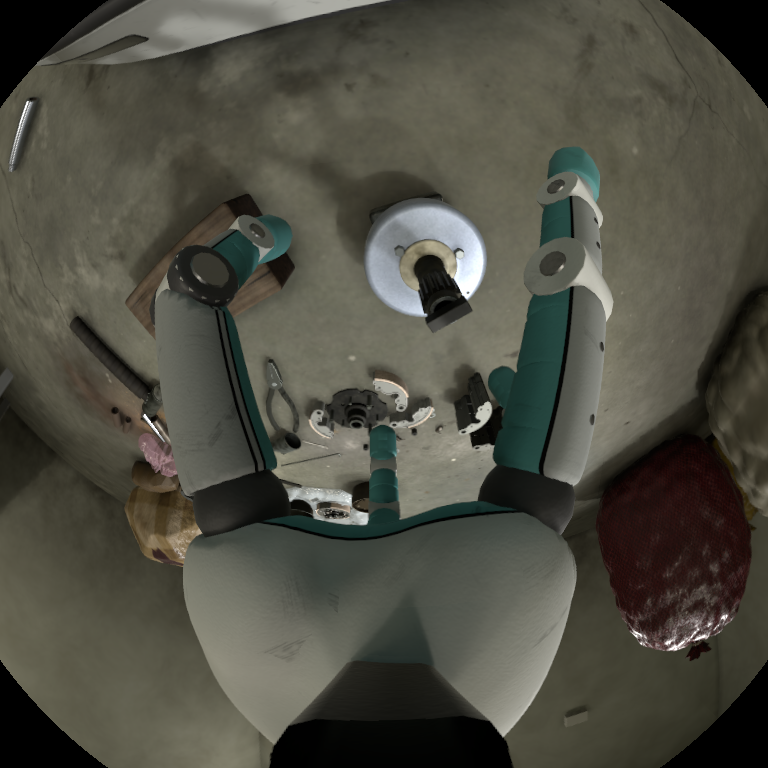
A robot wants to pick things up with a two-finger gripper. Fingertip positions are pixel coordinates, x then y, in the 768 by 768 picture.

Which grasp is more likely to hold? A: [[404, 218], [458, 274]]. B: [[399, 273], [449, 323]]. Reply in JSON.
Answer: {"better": "B", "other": "finger_hits_object"}

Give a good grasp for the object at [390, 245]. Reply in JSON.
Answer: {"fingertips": [[389, 311], [489, 273]]}

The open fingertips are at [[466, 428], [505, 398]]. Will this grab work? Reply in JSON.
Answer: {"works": false, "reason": "misses"}

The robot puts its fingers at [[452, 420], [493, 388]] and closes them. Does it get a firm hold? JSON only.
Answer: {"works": true}

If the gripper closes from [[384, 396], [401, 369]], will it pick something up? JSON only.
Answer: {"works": true}

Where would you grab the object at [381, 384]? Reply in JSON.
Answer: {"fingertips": [[365, 382], [415, 387]]}

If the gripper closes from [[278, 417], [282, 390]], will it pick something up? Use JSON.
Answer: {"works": false, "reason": "too_narrow"}

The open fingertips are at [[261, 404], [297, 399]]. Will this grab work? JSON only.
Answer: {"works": true}

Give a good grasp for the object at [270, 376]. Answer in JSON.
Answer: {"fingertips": [[256, 399], [306, 401]]}

